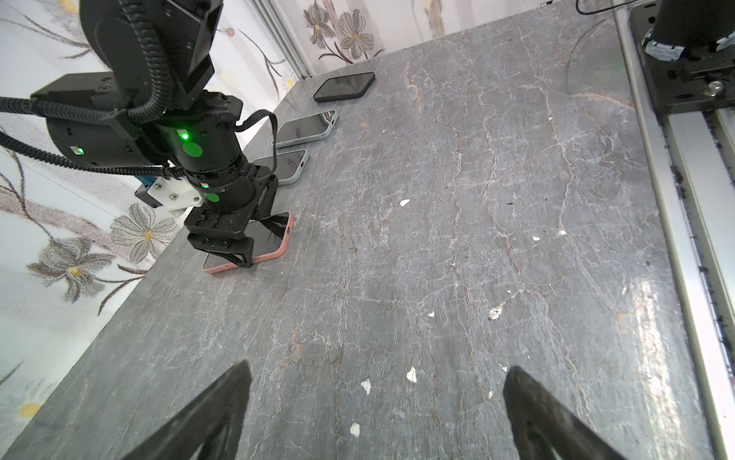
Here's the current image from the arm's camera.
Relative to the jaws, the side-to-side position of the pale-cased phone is 164mm to the left.
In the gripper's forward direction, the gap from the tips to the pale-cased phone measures 413mm.
